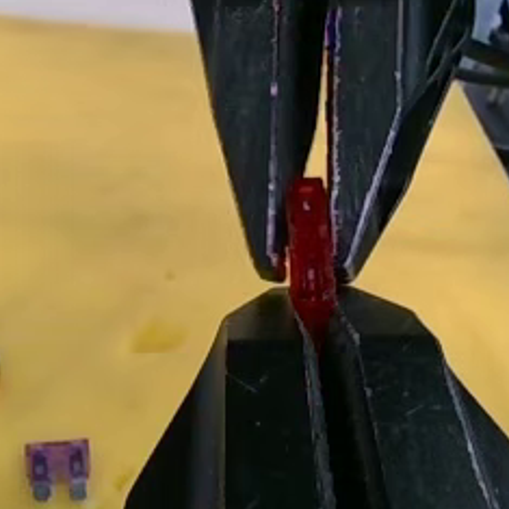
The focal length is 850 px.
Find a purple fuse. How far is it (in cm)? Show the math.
Position in the image: (55, 460)
Edges: (26, 472), (88, 469)
Size in pixels = sqrt((88 - 26)^2 + (472 - 469)^2) = 62 px
Physical size: about 1.8 cm
Depth = focal length * physical size / size in pixels = 850 * 1.8 / 62 = 24.7 cm
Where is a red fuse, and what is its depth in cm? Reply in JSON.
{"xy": [308, 215], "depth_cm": 9.3}
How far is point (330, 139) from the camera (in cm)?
8.9
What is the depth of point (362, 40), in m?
0.089
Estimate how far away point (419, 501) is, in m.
0.061
